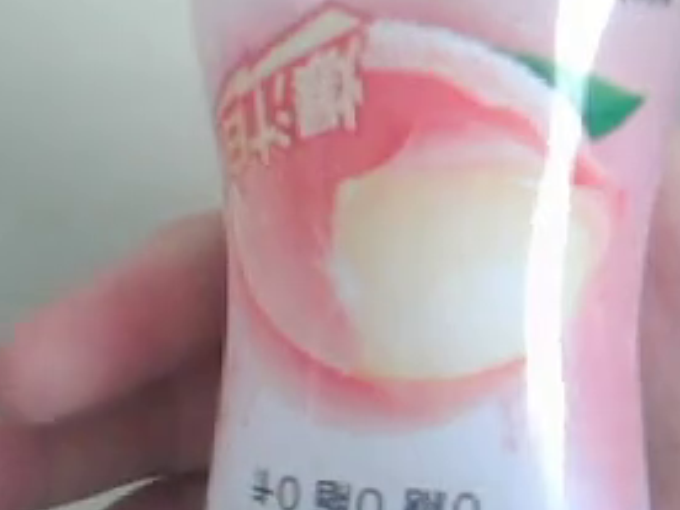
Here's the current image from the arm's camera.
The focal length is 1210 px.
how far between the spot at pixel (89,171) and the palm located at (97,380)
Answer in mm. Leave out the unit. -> 116
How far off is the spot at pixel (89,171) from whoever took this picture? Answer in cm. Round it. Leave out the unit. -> 27
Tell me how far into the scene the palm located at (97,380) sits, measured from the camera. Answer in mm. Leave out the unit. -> 164
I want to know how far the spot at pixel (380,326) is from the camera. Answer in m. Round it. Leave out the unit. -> 0.12
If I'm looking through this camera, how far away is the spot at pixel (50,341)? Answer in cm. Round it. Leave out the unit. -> 16
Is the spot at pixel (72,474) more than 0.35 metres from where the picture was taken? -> no
